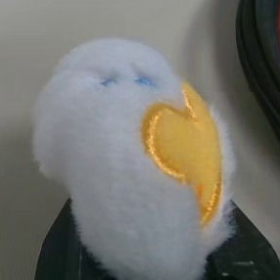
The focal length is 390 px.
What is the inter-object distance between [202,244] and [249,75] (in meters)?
0.08

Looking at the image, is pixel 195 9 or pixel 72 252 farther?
pixel 195 9

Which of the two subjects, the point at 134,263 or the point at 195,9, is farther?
the point at 195,9

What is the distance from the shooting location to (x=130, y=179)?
0.06 metres

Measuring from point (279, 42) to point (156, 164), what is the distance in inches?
3.66

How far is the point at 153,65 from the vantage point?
0.08m

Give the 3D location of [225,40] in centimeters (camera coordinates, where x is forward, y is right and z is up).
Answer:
(15.2, 3.3, 3.8)

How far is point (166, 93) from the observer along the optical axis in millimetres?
72

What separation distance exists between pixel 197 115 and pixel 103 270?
3.3 cm

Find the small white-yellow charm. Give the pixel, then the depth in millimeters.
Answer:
(133,183), 59 millimeters

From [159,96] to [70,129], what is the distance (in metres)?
0.02

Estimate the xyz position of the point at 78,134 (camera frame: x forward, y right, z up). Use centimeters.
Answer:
(6.2, -1.0, 0.1)

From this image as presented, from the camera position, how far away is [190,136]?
6.9 cm

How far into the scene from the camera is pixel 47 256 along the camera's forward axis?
6.3cm

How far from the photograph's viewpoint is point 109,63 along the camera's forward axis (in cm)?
7.1

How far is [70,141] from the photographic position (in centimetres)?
6.4

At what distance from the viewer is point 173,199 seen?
0.06m
